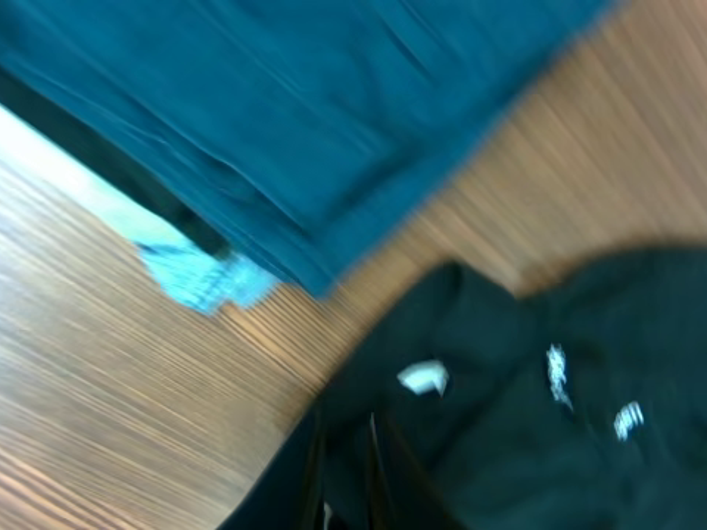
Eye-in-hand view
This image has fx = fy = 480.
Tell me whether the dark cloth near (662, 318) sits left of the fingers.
no

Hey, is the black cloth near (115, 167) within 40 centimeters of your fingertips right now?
yes

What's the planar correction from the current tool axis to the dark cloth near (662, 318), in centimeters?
23.7 centimeters right / 12.2 centimeters down

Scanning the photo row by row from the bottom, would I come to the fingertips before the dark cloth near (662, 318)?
yes

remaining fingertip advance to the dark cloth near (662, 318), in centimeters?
roughly 23.5 centimeters

